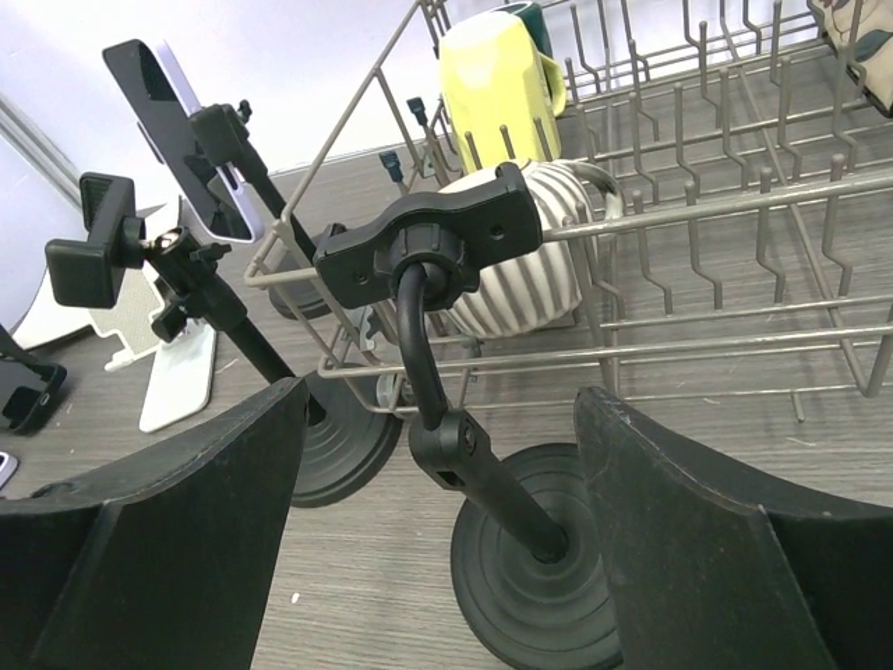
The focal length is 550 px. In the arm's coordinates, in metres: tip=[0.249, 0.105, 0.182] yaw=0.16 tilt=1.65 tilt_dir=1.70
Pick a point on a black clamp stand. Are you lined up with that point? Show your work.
Black clamp stand: at (528, 578)
Going straight down, the gripper lands at: (464, 441)
Gap right in the picture ≈ -0.015 m, after correcting for the viewing angle (in raw pixels, the point is right of the landing spot)
Gap up in the picture ≈ 0.008 m, after correcting for the viewing angle (in raw pixels, the point is below the landing spot)
Picture right, in the arm's axes = (cos(yaw), sin(yaw)) = (cos(0.16), sin(0.16)) = (0.987, 0.159)
Picture up, in the arm's axes = (-sin(yaw), cos(yaw)) = (-0.159, 0.987)
Move = gap right · picture right + gap up · picture up = -0.015 · (0.987, 0.159) + 0.008 · (-0.159, 0.987) = (-0.016, 0.006) m
Goal = tip + move = (0.249, 0.105) + (-0.016, 0.006) = (0.233, 0.111) m
Distance to move = √((-0.016)² + 0.006²) = 0.017 m
Lined up (within 0.02 m)? 0.017 < 0.02, so yes
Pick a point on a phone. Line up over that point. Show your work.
Phone: at (147, 73)
Going straight down, the gripper lands at: (464, 441)
Gap right in the picture ≈ -0.182 m
Gap up in the picture ≈ 0.268 m
Picture right, in the arm's axes = (cos(yaw), sin(yaw)) = (cos(0.16), sin(0.16)) = (0.987, 0.159)
Picture up, in the arm's axes = (-sin(yaw), cos(yaw)) = (-0.159, 0.987)
Move = gap right · picture right + gap up · picture up = -0.182 · (0.987, 0.159) + 0.268 · (-0.159, 0.987) = (-0.222, 0.236) m
Goal = tip + move = (0.249, 0.105) + (-0.222, 0.236) = (0.027, 0.341) m
Distance to move = √((-0.222)² + 0.236²) = 0.324 m
Lined up to begin with (within 0.02 m)? 0.324 ≥ 0.02, so no
